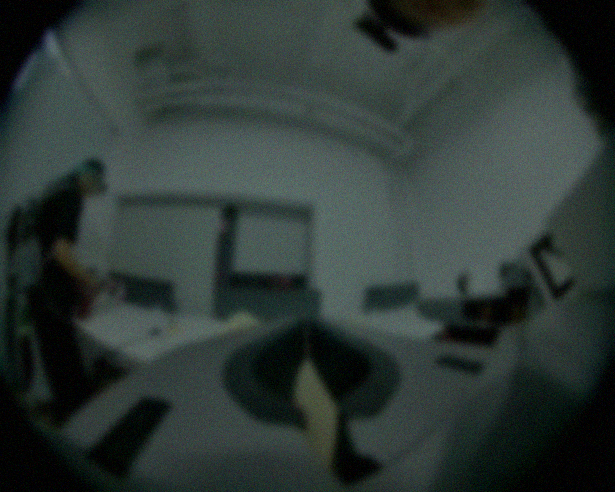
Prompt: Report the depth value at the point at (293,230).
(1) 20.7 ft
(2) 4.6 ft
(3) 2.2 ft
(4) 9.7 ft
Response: 2

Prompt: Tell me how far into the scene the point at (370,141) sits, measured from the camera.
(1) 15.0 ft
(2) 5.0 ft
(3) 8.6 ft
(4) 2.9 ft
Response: 2

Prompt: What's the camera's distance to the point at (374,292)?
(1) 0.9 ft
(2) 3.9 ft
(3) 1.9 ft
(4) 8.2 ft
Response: 2

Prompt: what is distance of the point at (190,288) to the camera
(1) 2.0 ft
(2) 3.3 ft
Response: 2

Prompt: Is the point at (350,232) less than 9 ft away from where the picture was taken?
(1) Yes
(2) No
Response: 1

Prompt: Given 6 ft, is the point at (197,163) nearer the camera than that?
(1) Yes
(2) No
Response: 1

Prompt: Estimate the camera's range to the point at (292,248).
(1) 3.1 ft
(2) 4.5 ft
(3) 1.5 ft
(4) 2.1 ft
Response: 2

